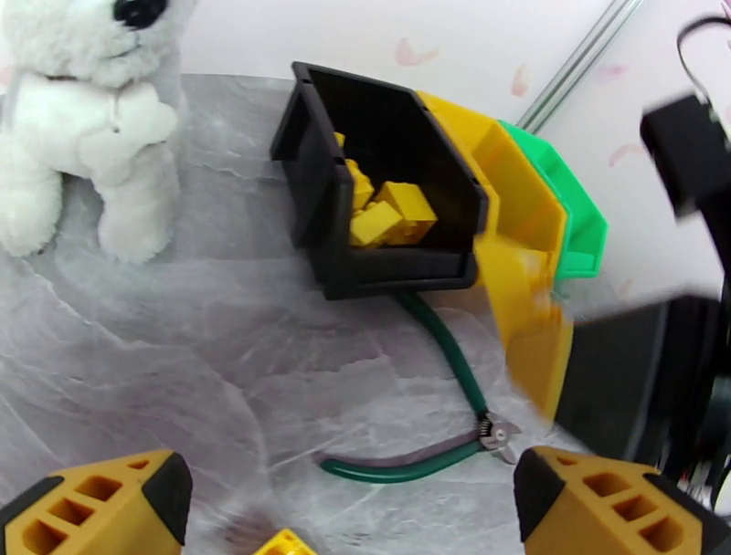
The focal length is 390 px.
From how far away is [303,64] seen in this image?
0.844 feet

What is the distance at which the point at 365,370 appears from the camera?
234 mm

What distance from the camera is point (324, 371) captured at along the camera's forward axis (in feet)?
0.727

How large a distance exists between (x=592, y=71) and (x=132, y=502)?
0.744 metres

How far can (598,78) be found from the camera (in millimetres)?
469

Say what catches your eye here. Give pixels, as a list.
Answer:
- yellow lego (285, 545)

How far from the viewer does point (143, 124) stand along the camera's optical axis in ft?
0.471

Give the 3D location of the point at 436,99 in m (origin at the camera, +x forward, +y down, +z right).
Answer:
(0.324, -0.176, 0.076)

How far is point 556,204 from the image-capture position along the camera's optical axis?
0.319 metres

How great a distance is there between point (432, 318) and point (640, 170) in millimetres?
491

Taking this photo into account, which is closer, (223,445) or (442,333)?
(223,445)

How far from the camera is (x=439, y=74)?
459 millimetres

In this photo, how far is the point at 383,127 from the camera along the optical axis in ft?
1.078

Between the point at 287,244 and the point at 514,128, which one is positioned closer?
the point at 287,244

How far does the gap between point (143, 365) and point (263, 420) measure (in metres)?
0.071

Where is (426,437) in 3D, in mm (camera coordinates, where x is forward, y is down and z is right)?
(224, 95, 44)

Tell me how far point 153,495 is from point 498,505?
9.00 inches

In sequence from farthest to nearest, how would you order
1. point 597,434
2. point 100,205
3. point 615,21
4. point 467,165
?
point 615,21
point 467,165
point 100,205
point 597,434
